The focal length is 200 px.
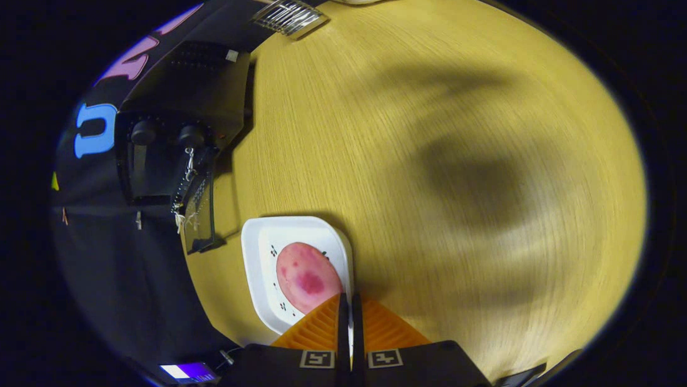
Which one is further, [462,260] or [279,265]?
[279,265]

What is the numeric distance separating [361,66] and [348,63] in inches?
0.68

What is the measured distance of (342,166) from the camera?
15.8 centimetres

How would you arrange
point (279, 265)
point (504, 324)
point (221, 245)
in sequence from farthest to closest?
point (221, 245), point (279, 265), point (504, 324)

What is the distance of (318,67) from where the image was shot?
0.558 feet

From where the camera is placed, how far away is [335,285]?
0.487 ft

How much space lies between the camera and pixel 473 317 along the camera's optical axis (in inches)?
3.81

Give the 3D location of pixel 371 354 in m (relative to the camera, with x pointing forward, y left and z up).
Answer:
(0.056, -0.010, -0.072)

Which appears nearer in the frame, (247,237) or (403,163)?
(403,163)

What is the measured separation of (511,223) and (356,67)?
17.8cm

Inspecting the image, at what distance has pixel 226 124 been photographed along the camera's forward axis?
20.3 centimetres

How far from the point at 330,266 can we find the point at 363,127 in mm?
126

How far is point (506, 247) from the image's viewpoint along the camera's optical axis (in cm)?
9.2

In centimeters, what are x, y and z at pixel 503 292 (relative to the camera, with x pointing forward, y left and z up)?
(8.8, -10.5, -7.1)

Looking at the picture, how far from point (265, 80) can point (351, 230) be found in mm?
252

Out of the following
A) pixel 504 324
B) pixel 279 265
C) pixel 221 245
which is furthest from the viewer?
pixel 221 245

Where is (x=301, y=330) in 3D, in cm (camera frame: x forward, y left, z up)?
(8.2, 2.4, -8.1)

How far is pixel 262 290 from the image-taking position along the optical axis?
0.205 meters

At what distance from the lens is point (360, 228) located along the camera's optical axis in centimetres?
15.2

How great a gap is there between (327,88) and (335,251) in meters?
0.161

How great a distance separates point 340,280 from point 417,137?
0.134 meters

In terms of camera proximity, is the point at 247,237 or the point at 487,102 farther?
the point at 247,237

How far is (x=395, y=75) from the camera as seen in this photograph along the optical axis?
12.7 centimetres
